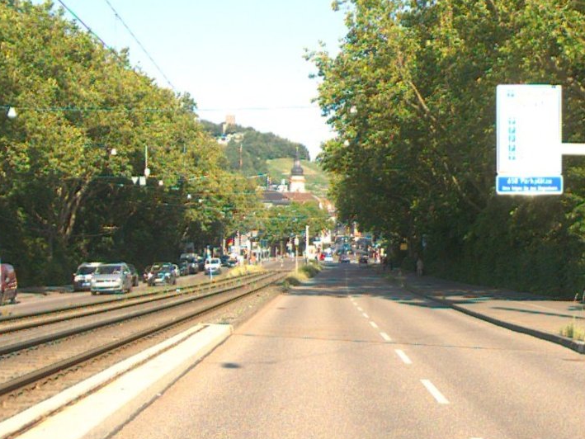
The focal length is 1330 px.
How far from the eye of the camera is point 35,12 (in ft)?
240

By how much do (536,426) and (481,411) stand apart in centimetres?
152

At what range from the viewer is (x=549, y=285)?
167ft

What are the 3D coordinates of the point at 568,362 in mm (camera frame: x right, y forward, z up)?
(4478, 21320, -2203)

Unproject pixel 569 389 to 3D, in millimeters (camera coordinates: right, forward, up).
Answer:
(3532, 16781, -2063)

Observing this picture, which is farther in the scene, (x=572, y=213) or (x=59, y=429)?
(x=572, y=213)

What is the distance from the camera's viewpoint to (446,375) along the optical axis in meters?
18.8

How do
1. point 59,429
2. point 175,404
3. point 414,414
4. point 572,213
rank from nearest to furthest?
1. point 59,429
2. point 414,414
3. point 175,404
4. point 572,213

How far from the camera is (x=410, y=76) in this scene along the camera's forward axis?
70.4 m

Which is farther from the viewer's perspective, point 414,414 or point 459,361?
point 459,361

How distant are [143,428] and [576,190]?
3146 centimetres

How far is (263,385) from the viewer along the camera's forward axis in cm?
1699

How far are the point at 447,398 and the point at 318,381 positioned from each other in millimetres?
2567

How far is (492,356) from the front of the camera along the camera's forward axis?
22.3 m

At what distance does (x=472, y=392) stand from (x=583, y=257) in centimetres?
2795

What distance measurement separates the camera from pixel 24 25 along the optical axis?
7284 centimetres

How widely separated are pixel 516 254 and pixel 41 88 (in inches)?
976

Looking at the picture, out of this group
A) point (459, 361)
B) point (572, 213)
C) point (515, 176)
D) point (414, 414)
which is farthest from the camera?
point (572, 213)

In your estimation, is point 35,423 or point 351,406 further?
point 351,406

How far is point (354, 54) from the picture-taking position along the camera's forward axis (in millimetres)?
63624

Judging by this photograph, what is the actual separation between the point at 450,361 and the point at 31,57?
178 ft

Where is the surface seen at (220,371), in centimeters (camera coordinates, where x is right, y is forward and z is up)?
(-102, 1910, -208)

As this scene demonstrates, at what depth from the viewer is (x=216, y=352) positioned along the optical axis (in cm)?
2299
